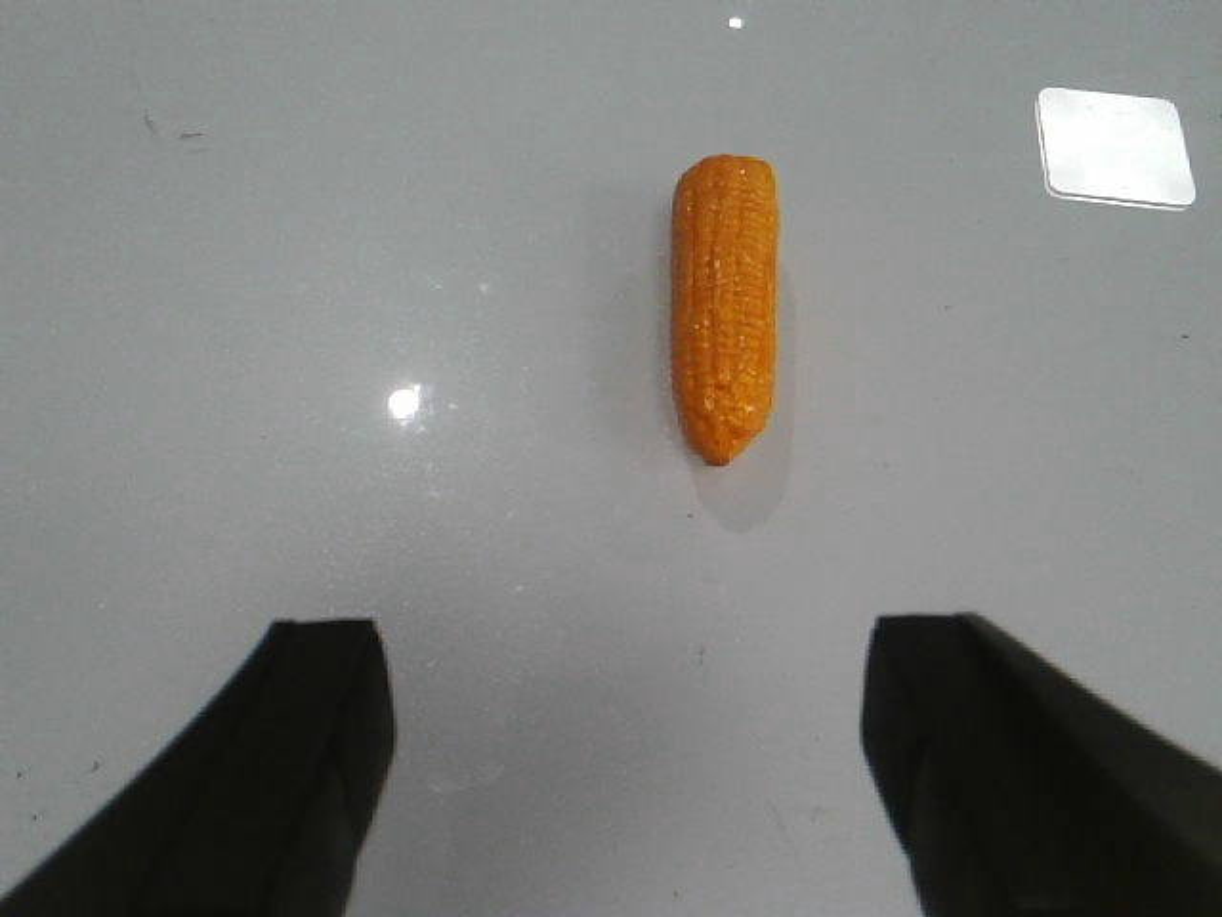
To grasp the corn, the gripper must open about 0.038 m.
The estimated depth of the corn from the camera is 0.368 m.
